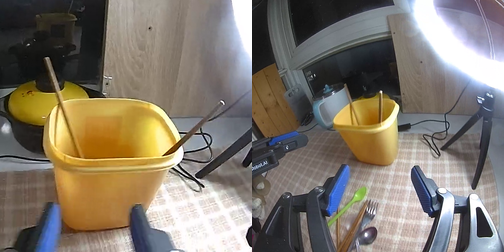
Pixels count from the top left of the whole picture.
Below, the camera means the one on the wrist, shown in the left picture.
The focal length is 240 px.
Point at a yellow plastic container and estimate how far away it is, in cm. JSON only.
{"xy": [111, 176], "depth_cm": 22.6}
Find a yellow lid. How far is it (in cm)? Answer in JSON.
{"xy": [33, 106], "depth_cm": 36.5}
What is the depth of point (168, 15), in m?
0.409
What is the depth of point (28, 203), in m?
0.333
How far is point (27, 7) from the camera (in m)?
0.435
